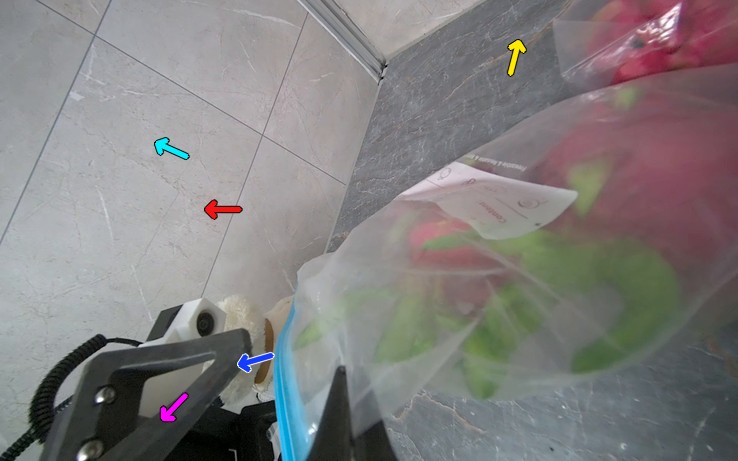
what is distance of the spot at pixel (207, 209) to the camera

47.1 cm

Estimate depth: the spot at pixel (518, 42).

33.2 cm

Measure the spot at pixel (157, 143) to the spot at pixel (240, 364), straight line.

44.7 cm

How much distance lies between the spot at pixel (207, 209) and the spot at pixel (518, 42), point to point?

53.5 cm

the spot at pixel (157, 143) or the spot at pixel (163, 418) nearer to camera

the spot at pixel (163, 418)

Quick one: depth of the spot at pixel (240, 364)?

11.9 cm

